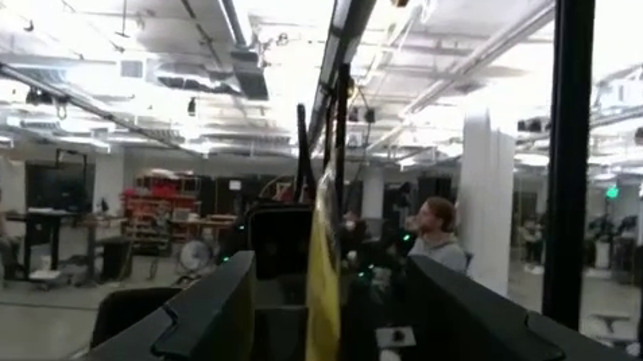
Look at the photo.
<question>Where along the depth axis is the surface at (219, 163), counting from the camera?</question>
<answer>5.26 m.</answer>
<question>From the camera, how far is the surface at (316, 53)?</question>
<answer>4.10 m.</answer>
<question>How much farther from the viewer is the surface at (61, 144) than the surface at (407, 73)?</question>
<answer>0.76 m.</answer>
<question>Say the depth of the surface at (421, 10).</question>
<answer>3.48 m.</answer>
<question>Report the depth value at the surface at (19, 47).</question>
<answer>4.28 m.</answer>
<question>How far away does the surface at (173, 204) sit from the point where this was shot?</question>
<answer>5.11 m.</answer>
